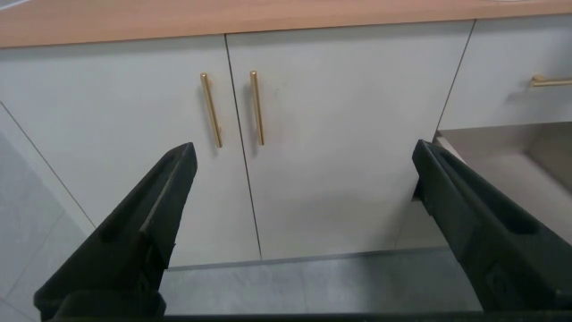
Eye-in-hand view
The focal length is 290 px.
Where along the depth axis is pixel (48, 263), counting from the camera? Tell me briefly.

The camera is separated from pixel (48, 263) by 55.0 cm.

i need the depth for pixel (316, 45)
Use a full sentence.

In this image, the depth of pixel (316, 45) is roughly 44.6 cm.

How big is the depth gap between the cabinet doors located at (312, 153) and pixel (49, 66)? Use a full sentence.

Seen from the camera, the cabinet doors located at (312, 153) lie further off than pixel (49, 66) by about 17.9 cm.

